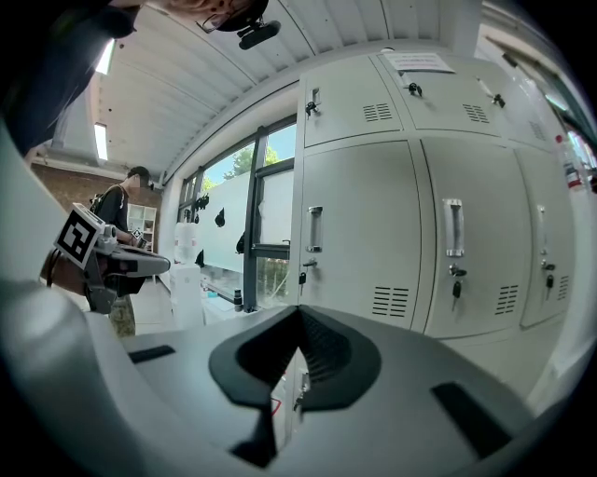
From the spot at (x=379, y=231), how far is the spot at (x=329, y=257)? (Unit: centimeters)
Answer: 11.6
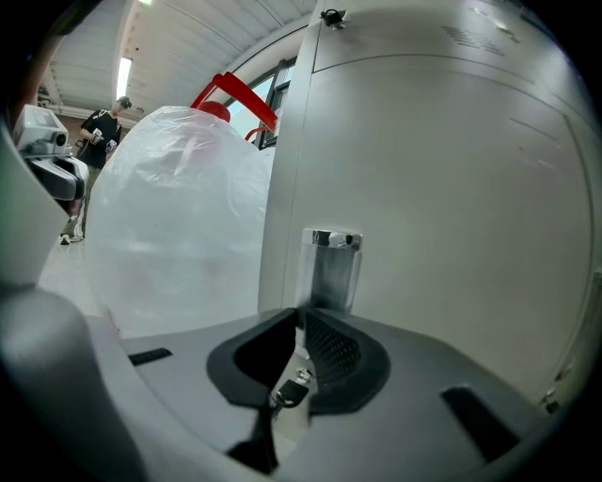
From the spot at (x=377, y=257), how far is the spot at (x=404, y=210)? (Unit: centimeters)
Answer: 3.5
